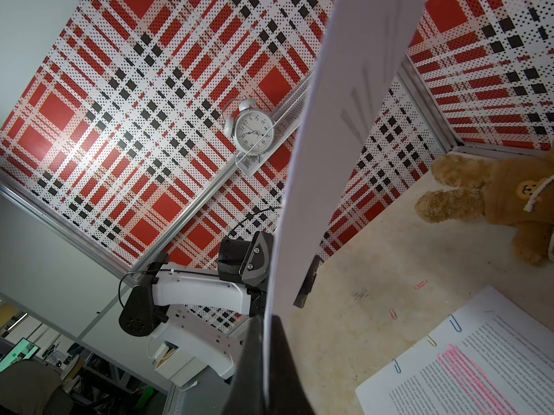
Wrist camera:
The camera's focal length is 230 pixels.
(1) which one closer to camera, the point at 117,49 or the point at 168,246?
Solution: the point at 117,49
(2) What distance is the point at 453,235 from the camera at?
Solution: 53.9 centimetres
(3) The point at 423,170 is less than 37 centimetres from camera, true? (Y/N)
Solution: N
(4) Tell me the distance from the viewpoint to the point at 320,374.
Solution: 54.0 centimetres
(5) Depth of the point at 359,221 from the viewer?
Solution: 82.3 centimetres
(6) Tell me if the point at 491,227 is nearer to the camera than 100 centimetres. (Y/N)
Solution: Y
